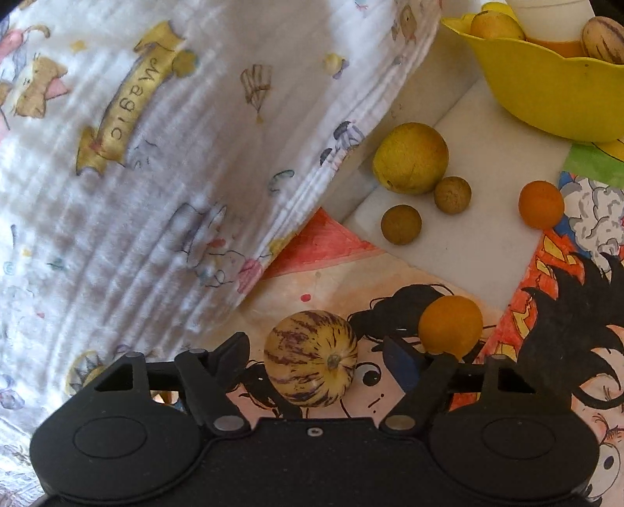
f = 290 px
Someone sharing the camera's viewpoint is told to glance toward the white board at <468, 254>. With 12 o'clock straight ahead, should they glance nearer 3 o'clock or 9 o'clock?
Answer: 3 o'clock
If a bug swapped left and right in a detector, which object would it wrongly call the right one, the yellow-green fruit at <410, 164> or the striped melon?
Answer: the striped melon
Keeping the striped melon visible while masking the orange fruit at <541, 205>, from which side of the image should a card slide in: right or left?
Answer: right
If I put my fingers on the right side of the orange fruit at <541, 205>, from the camera's view, are they between the orange fruit at <541, 205> and the yellow-green fruit at <410, 164>?
Answer: no
Would nudging the camera rightward bring the white printed cloth at <156, 156> closer to the middle of the view?
Answer: no
